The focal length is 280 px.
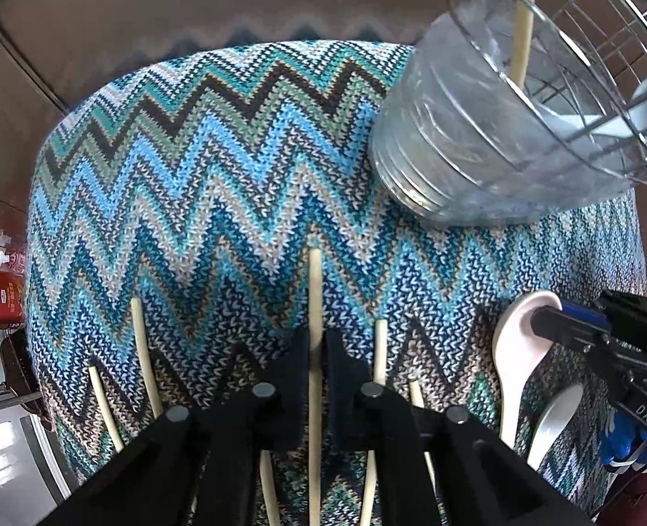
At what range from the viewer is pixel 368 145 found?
13.9cm

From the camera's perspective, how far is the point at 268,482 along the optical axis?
0.107 metres

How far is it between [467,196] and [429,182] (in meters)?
0.016

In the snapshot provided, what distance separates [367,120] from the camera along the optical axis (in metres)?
0.142

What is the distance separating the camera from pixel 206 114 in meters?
0.132

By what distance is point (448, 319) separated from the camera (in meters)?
0.131

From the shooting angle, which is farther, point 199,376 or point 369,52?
point 369,52

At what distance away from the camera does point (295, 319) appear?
0.123 metres

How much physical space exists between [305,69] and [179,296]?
0.148 m

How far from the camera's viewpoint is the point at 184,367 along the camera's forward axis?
11.3 centimetres

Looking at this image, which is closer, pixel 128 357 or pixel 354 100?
pixel 128 357

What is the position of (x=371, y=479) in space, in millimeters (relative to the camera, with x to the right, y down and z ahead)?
(26, 114, 113)

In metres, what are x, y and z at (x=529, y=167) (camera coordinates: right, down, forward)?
(0.062, -0.028, 0.064)

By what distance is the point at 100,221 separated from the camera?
0.378ft

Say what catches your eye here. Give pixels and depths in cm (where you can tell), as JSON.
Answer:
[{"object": "clear utensil holder", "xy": [467, 155]}, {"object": "zigzag cloth", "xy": [213, 192], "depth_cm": 12.6}]

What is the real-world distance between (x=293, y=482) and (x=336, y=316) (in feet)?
0.302

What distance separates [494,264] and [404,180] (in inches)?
3.04

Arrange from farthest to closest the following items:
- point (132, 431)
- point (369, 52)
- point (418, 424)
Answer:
point (369, 52)
point (132, 431)
point (418, 424)
